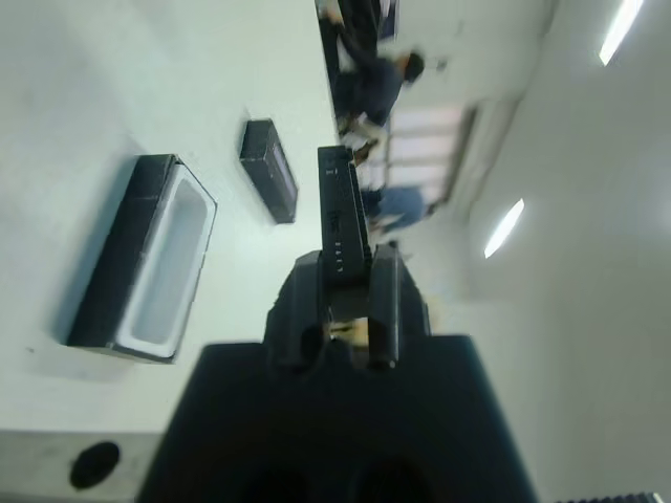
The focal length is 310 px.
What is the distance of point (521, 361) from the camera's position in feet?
11.850

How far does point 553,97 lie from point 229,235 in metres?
4.289

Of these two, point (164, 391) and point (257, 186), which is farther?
point (257, 186)

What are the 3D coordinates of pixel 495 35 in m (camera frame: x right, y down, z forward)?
(1.683, -2.640, 3.465)

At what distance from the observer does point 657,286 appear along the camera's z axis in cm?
230.5

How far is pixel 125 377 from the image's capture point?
0.536 ft

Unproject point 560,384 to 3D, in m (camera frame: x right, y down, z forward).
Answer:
(2.299, 1.235, 3.319)

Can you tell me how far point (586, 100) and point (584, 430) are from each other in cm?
317.4

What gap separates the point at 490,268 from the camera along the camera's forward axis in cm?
455.2

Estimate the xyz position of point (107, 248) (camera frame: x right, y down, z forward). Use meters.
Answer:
(-0.114, -0.010, 0.148)

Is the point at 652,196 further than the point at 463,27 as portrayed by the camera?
No

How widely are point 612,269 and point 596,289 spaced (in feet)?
0.858

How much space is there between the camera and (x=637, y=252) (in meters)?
2.467

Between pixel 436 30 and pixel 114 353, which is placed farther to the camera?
pixel 436 30

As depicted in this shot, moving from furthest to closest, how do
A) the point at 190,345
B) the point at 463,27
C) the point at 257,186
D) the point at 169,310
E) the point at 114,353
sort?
the point at 463,27 > the point at 257,186 > the point at 190,345 > the point at 169,310 > the point at 114,353

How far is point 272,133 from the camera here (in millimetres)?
315

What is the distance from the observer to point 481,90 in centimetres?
398.7

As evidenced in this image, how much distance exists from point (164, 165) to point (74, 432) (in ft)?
0.440

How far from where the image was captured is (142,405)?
0.575 feet

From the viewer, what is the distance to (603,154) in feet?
9.021

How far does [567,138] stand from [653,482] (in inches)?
123.28

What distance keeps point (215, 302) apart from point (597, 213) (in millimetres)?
3596

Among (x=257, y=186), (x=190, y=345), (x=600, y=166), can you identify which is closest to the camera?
(x=190, y=345)
